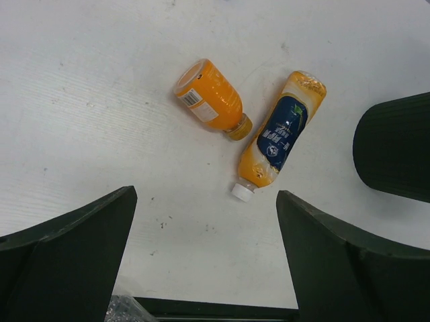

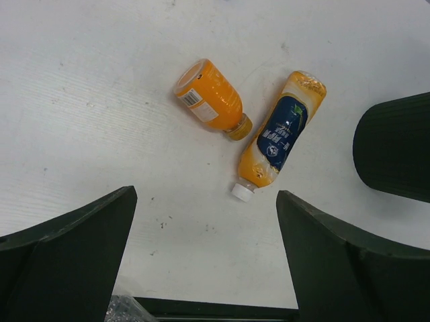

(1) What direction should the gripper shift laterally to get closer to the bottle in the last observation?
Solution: right
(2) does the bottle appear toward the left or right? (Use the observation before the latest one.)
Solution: right
